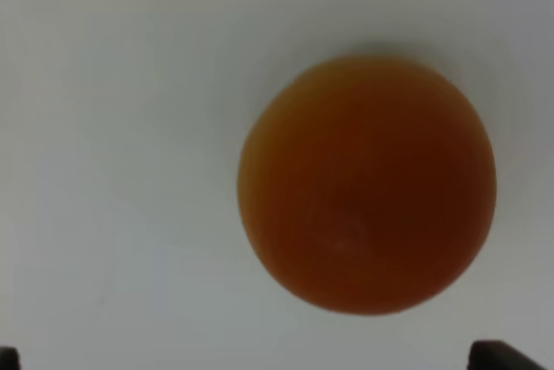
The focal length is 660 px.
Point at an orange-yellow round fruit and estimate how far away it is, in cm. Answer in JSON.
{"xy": [365, 183], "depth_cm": 16.3}
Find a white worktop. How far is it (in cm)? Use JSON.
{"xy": [92, 75], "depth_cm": 20.4}
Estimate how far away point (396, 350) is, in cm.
22.5
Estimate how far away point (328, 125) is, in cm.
17.3
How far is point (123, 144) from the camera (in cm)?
21.0
